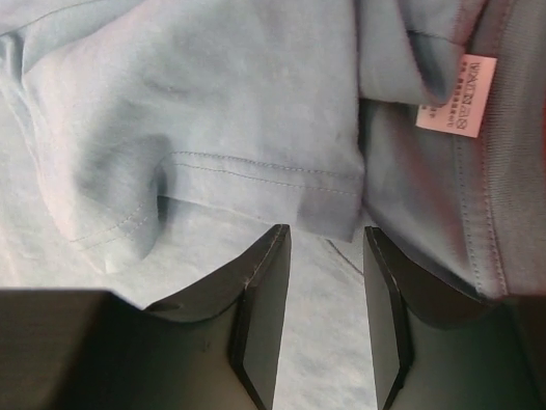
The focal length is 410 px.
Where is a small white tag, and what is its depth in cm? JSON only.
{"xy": [460, 116], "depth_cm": 12.8}
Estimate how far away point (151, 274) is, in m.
0.22
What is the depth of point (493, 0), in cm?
12.0
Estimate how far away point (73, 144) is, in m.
0.15
